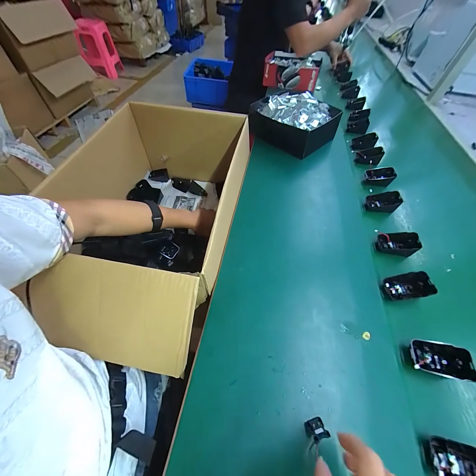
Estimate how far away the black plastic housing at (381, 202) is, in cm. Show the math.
Opposite edges: (363, 207), (402, 199)
Physical size: about 9.8 cm
Apparent size = sqrt((402 - 363)^2 + (207 - 199)^2) = 40 px
Focal length: about 210 px
Distance = focal length * physical size / apparent size = 210 * 9.8 / 40 = 51.5 cm
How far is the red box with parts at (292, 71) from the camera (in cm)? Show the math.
Opposite edges: (263, 67), (318, 76)
Physical size: about 25.4 cm
Apparent size = sqrt((318 - 263)^2 + (76 - 67)^2) = 56 px
Distance = focal length * physical size / apparent size = 210 * 25.4 / 56 = 95.2 cm
